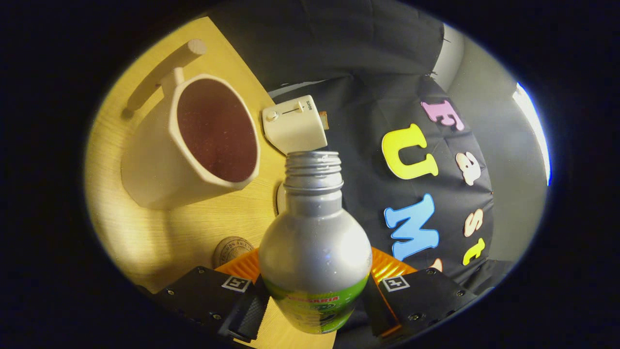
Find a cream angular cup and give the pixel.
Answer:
(193, 145)

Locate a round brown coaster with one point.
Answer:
(232, 250)

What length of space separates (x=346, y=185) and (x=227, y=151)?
59.7 centimetres

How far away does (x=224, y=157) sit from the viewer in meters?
0.112

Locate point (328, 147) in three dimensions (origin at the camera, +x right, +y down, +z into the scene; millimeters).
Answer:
(66, -177, 715)

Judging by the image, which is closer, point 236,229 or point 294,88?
point 236,229

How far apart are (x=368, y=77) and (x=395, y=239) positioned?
1095 mm

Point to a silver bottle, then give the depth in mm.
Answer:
[315, 242], 69 mm

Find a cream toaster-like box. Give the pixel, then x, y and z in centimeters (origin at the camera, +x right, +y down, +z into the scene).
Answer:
[294, 124], at (-5.3, -16.9, 39.2)

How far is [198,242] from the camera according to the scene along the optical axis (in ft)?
0.435

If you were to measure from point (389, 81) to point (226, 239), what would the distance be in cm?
120.7

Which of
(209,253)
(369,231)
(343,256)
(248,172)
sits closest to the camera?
(343,256)

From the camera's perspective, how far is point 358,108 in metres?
0.743

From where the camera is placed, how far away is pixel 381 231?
0.612 meters

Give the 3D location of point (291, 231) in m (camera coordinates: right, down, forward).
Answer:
(-0.011, 0.029, 0.074)

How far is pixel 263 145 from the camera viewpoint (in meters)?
0.405

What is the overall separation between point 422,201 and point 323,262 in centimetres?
74.5

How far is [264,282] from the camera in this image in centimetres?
7.6

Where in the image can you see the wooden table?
[160,232]

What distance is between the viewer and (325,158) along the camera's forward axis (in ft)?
0.250

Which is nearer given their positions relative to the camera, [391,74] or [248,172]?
[248,172]

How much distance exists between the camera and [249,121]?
0.105 m
